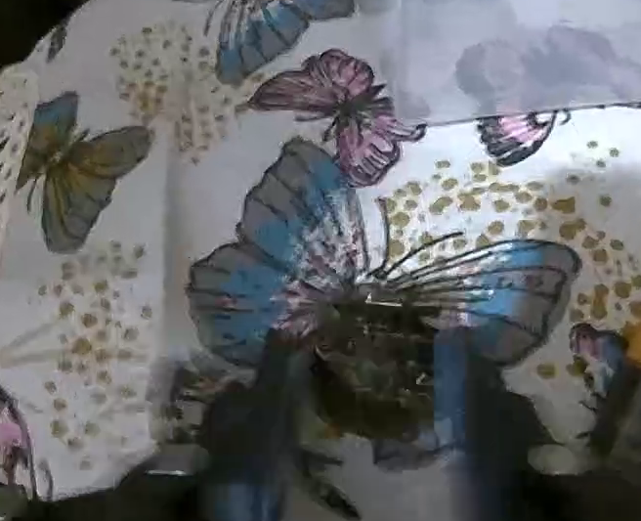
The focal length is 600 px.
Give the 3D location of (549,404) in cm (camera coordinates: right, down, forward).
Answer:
(5.0, 3.3, 12.4)

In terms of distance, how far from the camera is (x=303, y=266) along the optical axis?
14.8 centimetres

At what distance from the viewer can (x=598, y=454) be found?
0.361 feet

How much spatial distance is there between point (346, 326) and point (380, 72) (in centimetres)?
10.0

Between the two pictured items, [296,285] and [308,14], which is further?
[308,14]

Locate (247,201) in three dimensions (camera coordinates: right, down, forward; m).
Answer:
(-0.020, -0.016, 0.160)

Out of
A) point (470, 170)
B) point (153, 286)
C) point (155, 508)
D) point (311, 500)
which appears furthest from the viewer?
point (470, 170)

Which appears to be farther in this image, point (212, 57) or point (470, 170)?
point (212, 57)

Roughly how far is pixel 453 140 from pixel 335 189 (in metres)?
0.04

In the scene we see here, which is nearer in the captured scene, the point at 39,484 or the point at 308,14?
the point at 39,484

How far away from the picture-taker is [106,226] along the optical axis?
157mm

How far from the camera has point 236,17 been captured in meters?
0.21

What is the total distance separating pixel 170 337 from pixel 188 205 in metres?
0.04

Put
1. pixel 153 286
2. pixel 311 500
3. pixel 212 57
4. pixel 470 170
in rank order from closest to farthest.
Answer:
pixel 311 500 < pixel 153 286 < pixel 470 170 < pixel 212 57

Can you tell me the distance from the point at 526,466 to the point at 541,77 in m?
0.12

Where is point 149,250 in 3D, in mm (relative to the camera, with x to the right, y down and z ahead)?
(-44, -2, 150)

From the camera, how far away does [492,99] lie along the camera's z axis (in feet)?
0.55

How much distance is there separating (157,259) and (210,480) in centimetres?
7.9

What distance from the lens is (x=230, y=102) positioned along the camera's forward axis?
184mm

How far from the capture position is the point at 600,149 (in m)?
0.16

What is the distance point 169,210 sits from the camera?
159 mm

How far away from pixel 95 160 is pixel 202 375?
84 millimetres

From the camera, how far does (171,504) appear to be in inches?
2.94
